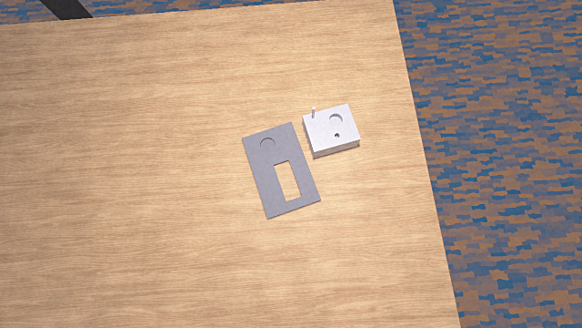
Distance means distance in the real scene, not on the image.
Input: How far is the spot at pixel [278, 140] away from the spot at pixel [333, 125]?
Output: Around 14.0 centimeters
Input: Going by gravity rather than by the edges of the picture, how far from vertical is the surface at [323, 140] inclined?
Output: Around 90 deg
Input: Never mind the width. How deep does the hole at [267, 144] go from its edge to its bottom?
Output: Around 0.6 centimeters
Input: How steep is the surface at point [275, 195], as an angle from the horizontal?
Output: Around 0 deg
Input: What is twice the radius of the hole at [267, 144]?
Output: Around 3.9 centimeters
